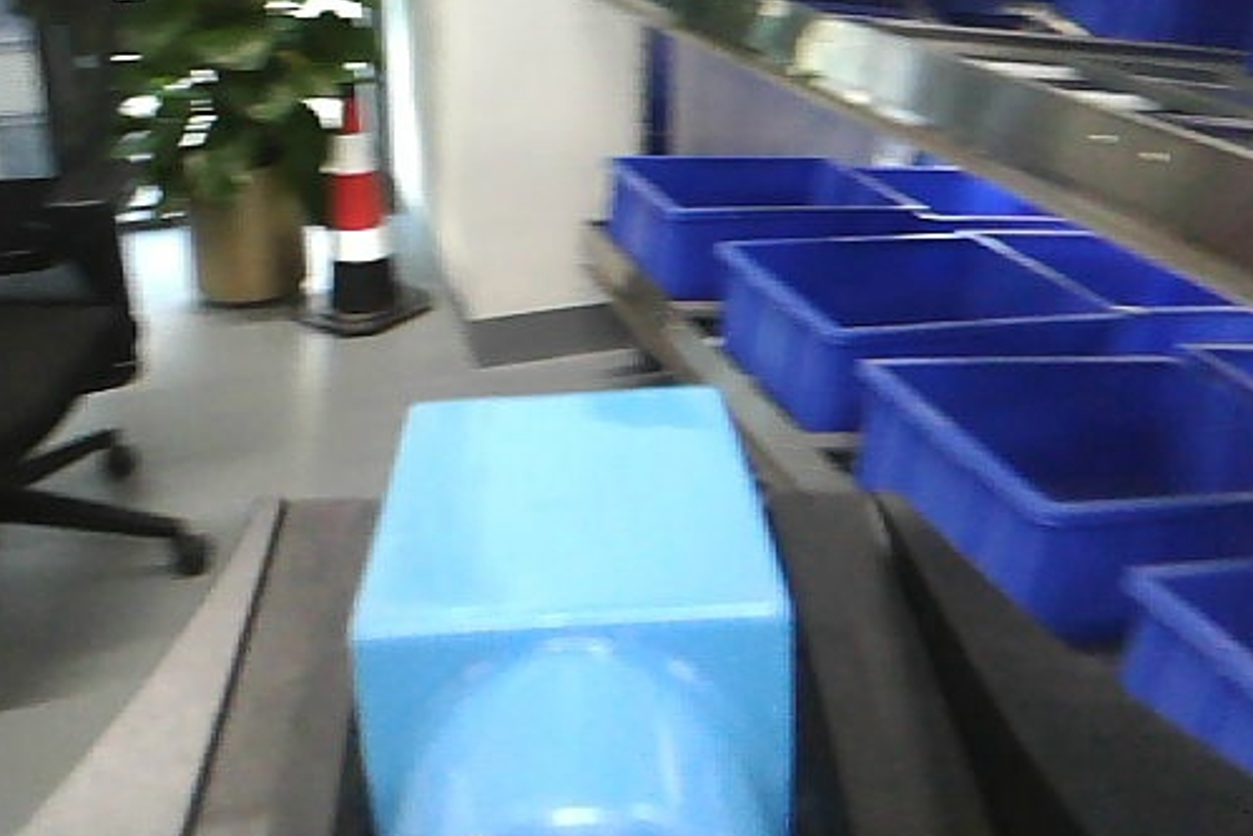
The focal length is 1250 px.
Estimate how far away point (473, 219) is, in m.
2.390
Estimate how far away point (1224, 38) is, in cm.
157.7
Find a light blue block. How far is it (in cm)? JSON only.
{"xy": [563, 493], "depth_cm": 9.9}
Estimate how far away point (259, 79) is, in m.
2.518
